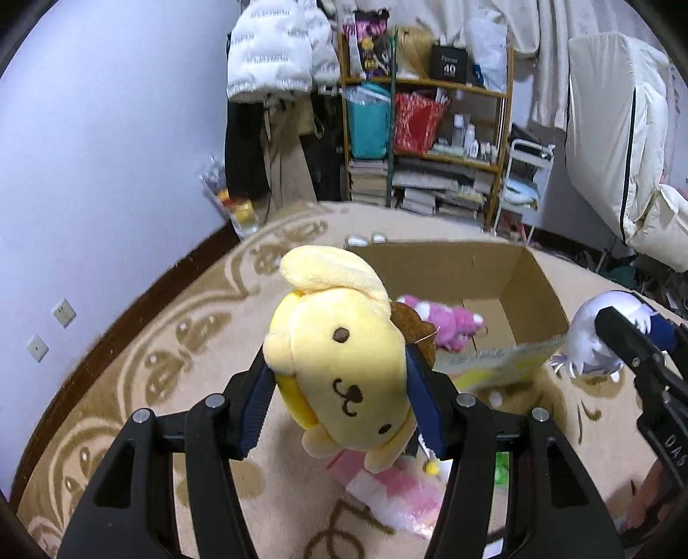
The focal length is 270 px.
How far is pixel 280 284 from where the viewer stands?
40.6cm

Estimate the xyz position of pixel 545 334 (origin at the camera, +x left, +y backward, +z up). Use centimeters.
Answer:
(-24.1, -23.7, -6.3)

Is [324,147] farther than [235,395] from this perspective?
Yes

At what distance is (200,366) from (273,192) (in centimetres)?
99.8

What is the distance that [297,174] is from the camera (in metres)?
1.11

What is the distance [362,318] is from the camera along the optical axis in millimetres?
104

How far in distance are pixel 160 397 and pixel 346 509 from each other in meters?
0.26

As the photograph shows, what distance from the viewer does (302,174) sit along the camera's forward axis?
1.11 meters

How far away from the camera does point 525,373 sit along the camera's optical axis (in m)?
0.24

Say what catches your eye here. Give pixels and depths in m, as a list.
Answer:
- pink-and-white plastic packet (396, 495): 0.177 m
- bright pink plush toy (447, 325): 0.254 m
- floppy ear (331, 269): 0.111 m
- open brown cardboard box (512, 275): 0.318 m

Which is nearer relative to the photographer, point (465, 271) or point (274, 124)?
point (465, 271)

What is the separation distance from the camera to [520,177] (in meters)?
0.95

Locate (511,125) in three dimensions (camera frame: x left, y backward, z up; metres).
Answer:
(-0.672, -0.746, 0.610)

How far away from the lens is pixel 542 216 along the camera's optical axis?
1.11 m

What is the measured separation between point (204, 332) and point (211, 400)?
13.09 inches

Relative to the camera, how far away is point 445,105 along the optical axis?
0.84 metres

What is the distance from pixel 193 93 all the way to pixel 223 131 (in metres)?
0.26

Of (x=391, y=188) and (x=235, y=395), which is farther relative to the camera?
(x=391, y=188)
